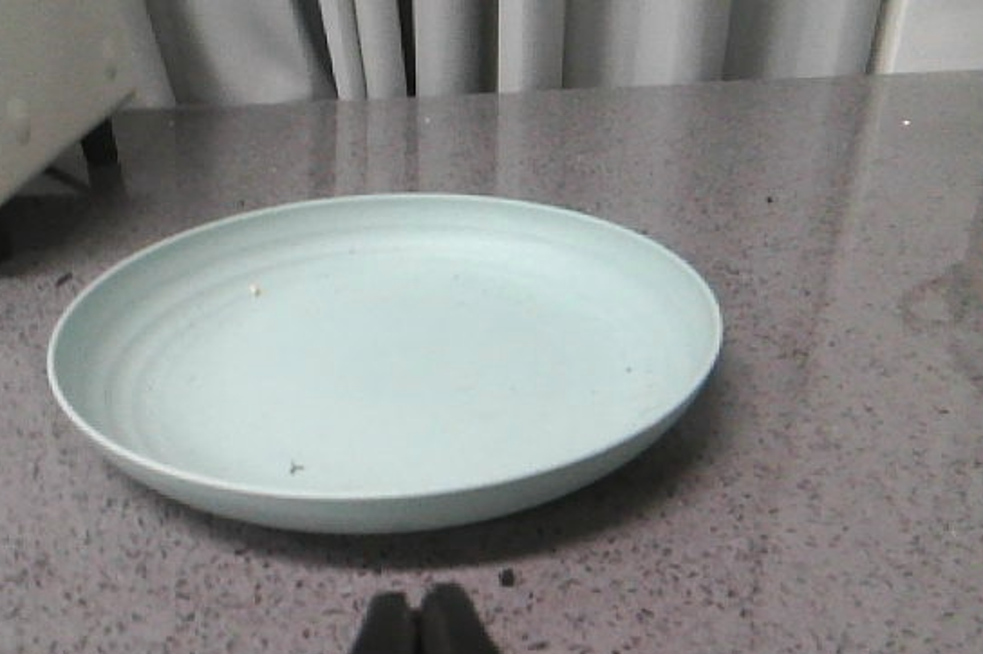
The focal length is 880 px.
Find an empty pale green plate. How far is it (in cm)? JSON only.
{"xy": [387, 353], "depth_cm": 29.4}
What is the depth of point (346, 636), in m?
0.19
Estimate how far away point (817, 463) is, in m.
0.24
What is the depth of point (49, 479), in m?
0.25
